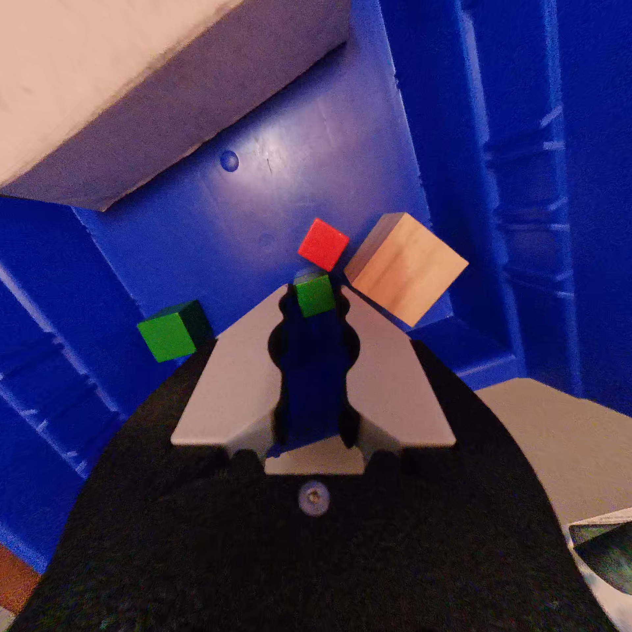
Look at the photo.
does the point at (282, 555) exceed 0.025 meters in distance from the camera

Yes

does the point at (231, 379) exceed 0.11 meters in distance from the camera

No

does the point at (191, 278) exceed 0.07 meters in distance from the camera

Yes

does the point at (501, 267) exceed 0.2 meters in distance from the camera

No

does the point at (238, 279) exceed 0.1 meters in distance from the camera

Yes

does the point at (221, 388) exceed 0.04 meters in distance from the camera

Yes

